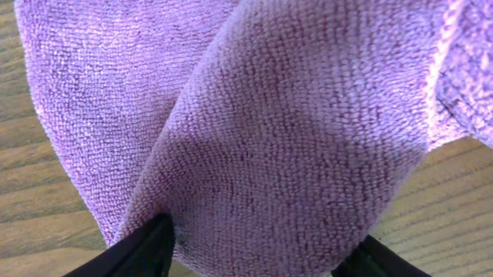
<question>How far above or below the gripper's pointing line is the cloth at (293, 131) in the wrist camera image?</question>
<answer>39 millimetres up.</answer>
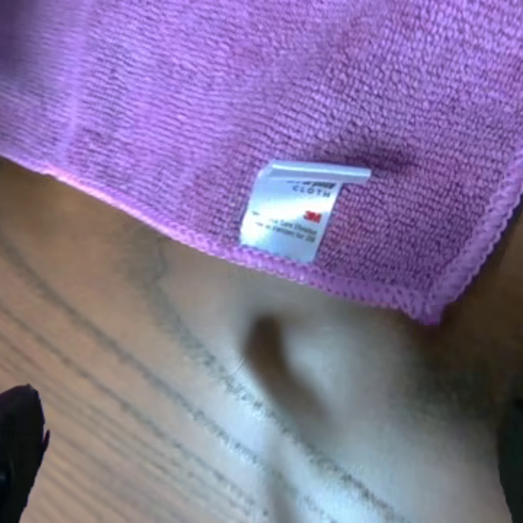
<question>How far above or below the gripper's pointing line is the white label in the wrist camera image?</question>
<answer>36 millimetres up.</answer>
